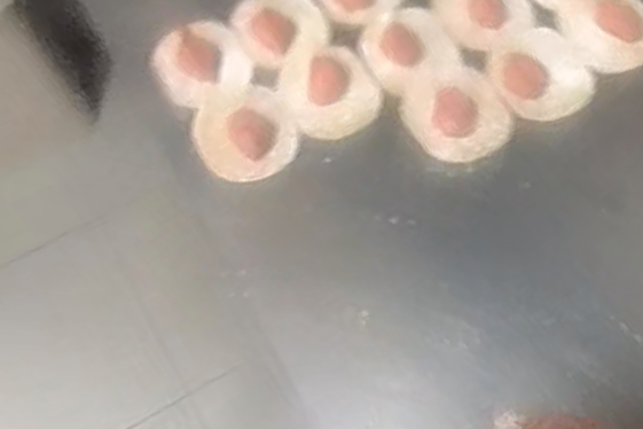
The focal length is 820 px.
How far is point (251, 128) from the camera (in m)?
0.631
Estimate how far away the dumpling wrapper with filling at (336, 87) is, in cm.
65.1
